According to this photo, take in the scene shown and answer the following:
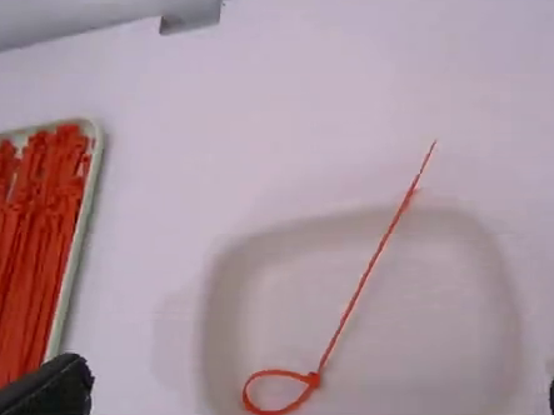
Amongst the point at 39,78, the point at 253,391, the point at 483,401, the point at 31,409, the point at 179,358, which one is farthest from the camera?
the point at 39,78

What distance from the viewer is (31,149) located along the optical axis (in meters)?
0.458

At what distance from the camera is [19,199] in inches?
16.92

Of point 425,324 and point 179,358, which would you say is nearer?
point 425,324

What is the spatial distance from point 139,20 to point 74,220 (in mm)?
238

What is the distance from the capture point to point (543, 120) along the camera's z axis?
1.060 feet

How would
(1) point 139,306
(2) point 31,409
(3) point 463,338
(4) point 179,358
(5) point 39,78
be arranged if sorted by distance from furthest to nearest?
(5) point 39,78, (1) point 139,306, (4) point 179,358, (3) point 463,338, (2) point 31,409

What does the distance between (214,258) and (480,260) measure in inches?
6.39

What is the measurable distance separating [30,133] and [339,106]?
0.963 ft

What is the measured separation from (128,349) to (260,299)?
0.330 ft

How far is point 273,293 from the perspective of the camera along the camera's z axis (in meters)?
0.331

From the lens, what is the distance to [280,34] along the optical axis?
44.3cm

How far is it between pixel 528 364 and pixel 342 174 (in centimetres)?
17.9

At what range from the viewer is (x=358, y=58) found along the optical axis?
0.401 m

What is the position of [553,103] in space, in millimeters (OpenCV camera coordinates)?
(194, -73, 326)

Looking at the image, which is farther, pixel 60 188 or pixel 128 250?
pixel 60 188

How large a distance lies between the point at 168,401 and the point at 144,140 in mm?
219

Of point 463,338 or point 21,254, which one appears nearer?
point 463,338

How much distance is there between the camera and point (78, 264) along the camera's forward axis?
1.302 ft

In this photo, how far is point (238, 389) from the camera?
0.308 metres

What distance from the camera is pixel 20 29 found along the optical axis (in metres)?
0.565

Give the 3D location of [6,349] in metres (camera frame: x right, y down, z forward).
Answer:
(-0.193, 0.102, 0.370)

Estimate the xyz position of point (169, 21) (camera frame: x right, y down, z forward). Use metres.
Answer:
(-0.108, -0.188, 0.502)
